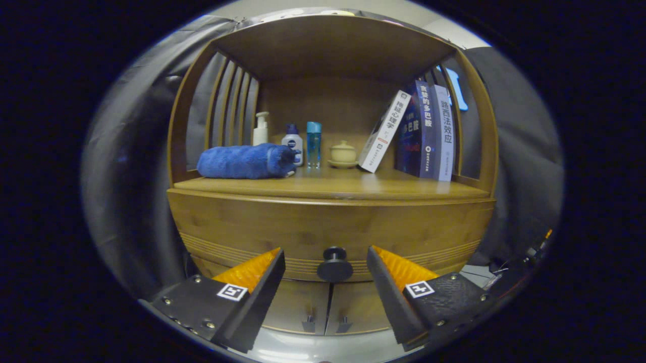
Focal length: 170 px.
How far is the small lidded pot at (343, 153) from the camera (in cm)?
42.5
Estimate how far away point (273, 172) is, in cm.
24.6
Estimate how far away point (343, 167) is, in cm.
41.6
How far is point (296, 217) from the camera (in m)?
0.17
